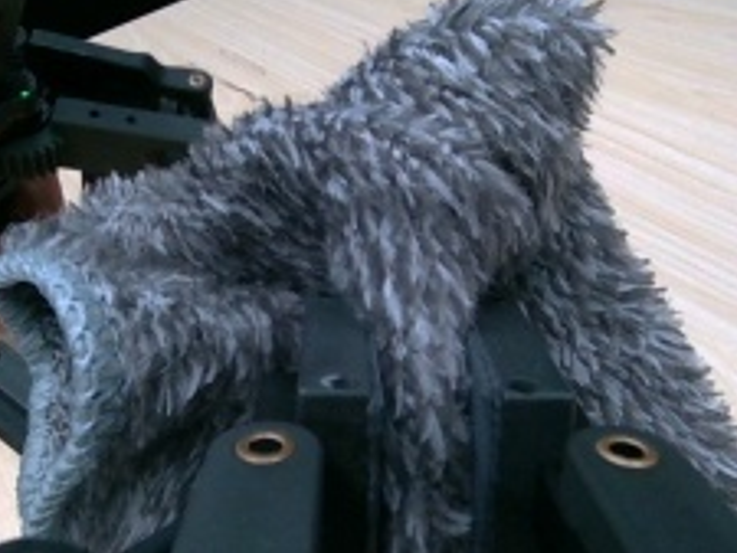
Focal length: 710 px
Prompt: The sock seen at [378, 217] — depth in inches? Tell me briefly.
Response: Close to 3.4in.

Prompt: What depth does the camera see the point at [40, 341] at in inches? Tell me briefly.
Response: Approximately 3.7in.

Prompt: Distance of the point at [627, 325] from the lens in inches? Tell me briefly.
Response: Somewhere near 4.0in.

Prompt: Can you tell how far the point at [309, 181] is from the camera in inches? Answer in a sentence.
Response: It's 3.6in away.

Prompt: Between the point at [40, 341] and the sock seen at [378, 217], how far is it in inches? Tell me briefly.
Response: Approximately 1.9in.

